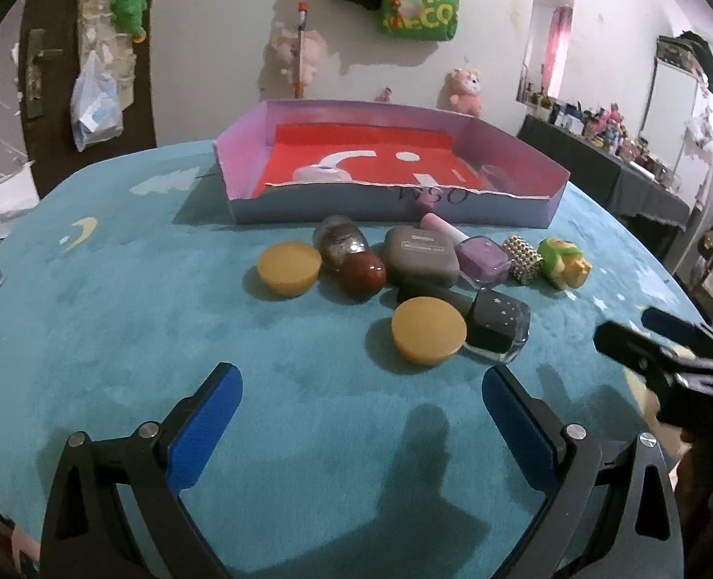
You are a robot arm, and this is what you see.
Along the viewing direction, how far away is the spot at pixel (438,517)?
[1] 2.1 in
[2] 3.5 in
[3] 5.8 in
2

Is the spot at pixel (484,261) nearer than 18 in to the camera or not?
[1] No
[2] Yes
2

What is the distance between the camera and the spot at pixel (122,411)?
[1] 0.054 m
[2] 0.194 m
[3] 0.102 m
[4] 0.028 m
3

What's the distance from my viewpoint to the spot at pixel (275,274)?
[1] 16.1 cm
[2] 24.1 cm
1

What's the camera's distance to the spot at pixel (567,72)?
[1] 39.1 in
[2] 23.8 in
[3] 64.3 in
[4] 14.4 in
1

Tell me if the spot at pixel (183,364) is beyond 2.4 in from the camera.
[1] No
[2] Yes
2

